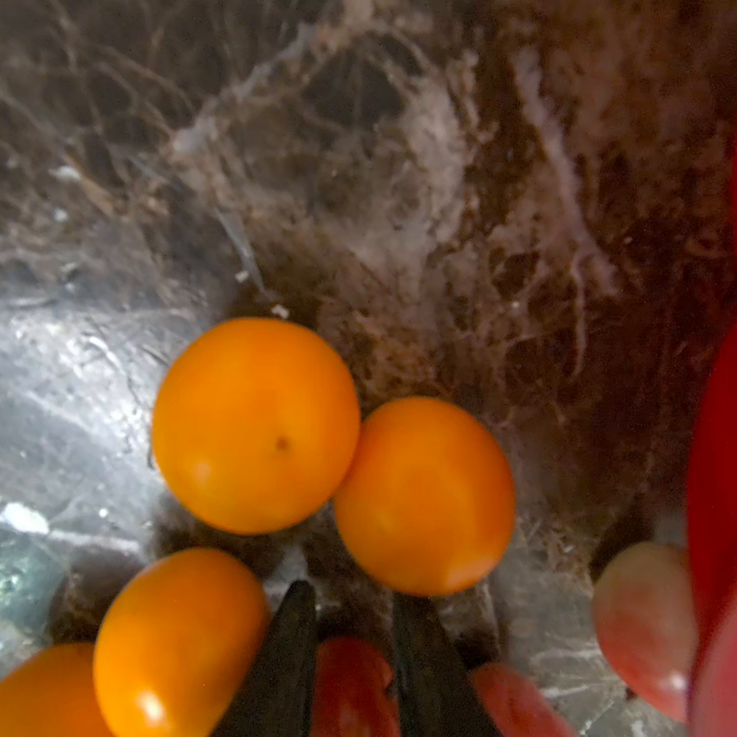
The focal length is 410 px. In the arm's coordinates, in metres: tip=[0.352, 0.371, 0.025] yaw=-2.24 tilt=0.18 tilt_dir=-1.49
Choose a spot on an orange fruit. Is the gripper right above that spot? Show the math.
Orange fruit: pixel (258, 403)
Where the gripper would land: (350, 567)
Gap right in the image ~ -0.017 m
Gap up in the image ~ 0.057 m
Image right, in the arm's axes = (cos(yaw), sin(yaw)) = (cos(-2.24), sin(-2.24)) = (-0.620, -0.784)
Image up, in the arm's axes = (-sin(yaw), cos(yaw)) = (0.784, -0.620)
Move = gap right * image right + gap up * image up = -0.017 * (-0.620, -0.784) + 0.057 * (0.784, -0.620) = (0.055, -0.022) m
Goal = tip + move = (0.352, 0.371) + (0.055, -0.022) = (0.407, 0.349) m
Distance to move = sqrt(0.055**2 + (-0.022)**2) = 0.059 m
Lined up (within 0.02 m)? 0.059 >= 0.02, so no
